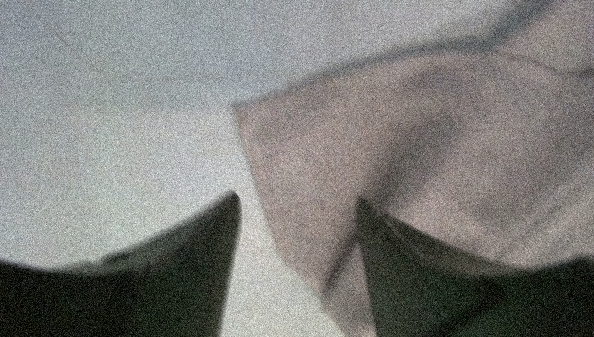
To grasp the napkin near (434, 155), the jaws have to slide right.
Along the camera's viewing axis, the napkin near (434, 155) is 0.21m out.
